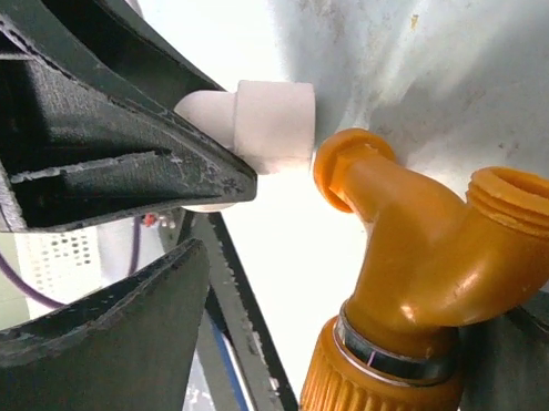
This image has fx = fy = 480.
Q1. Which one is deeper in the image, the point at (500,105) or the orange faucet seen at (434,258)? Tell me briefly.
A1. The more distant is the point at (500,105).

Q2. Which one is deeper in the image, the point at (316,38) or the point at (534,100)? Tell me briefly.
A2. The more distant is the point at (316,38).

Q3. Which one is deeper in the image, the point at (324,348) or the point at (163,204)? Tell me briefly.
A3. The more distant is the point at (163,204).

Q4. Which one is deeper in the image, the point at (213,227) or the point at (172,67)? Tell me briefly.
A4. The more distant is the point at (213,227).

